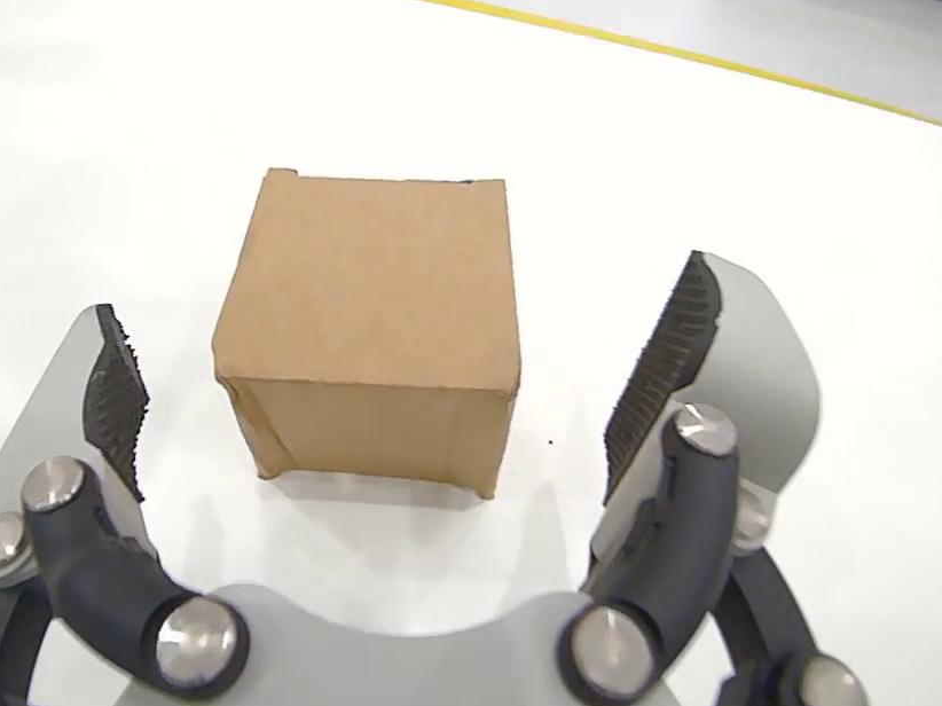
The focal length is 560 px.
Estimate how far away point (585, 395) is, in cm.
23.1
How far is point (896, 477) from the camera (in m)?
0.203
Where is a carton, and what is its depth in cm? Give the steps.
Pixel: (369, 323)
Opposite edges: (216, 325), (518, 340)
Apparent span = sqrt((518 - 216)^2 + (340 - 325)^2) = 302 px
True span ≈ 8.5 cm
Depth = focal length * true span / apparent span = 560 * 8.5 / 302 = 15.8 cm
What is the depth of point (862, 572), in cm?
18.2
